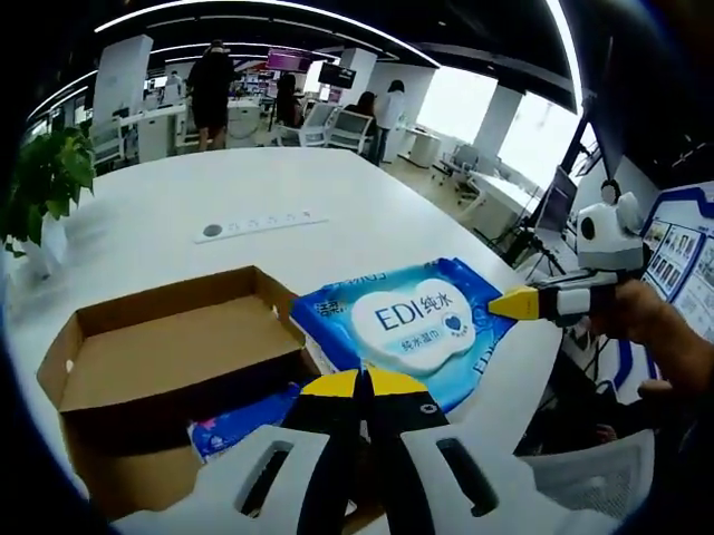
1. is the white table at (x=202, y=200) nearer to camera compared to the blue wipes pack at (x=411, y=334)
No
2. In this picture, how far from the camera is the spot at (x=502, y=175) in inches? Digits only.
151.3
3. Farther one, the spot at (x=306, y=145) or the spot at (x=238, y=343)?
spot at (x=306, y=145)
